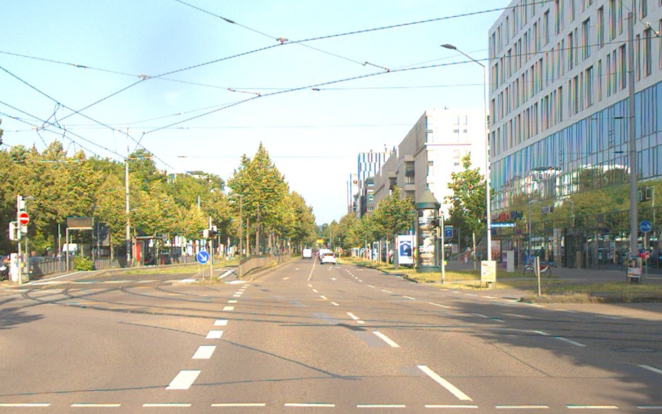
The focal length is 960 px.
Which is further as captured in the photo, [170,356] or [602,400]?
[170,356]

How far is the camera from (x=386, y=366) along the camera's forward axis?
1242 centimetres

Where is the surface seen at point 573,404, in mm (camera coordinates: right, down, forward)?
(2394, 1856, 9423)

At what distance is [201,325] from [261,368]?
24.2 feet

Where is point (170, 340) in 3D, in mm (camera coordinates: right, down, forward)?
(-2679, 2115, 16028)

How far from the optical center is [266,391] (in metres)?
10.3

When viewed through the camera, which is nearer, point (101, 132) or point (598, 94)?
point (101, 132)

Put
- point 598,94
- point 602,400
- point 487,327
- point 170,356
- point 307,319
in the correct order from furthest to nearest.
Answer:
1. point 598,94
2. point 307,319
3. point 487,327
4. point 170,356
5. point 602,400

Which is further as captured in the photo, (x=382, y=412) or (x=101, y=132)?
(x=101, y=132)

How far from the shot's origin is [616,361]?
42.3 feet

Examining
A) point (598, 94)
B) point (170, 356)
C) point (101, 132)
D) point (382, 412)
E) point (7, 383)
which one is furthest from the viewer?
point (598, 94)

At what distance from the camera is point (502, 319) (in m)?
20.6

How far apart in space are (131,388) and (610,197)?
5879 centimetres

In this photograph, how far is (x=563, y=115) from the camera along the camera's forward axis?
78084mm

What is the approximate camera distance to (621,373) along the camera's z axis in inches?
465

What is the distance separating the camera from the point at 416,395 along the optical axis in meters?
9.96

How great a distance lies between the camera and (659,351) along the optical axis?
14198 mm

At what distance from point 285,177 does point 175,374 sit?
216 ft

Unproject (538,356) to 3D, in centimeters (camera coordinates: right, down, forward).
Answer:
(291, 201, 1343)

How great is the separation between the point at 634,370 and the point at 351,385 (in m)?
3.80

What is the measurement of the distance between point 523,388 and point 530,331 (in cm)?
702

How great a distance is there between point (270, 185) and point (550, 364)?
211 ft

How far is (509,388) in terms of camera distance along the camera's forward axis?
34.8ft
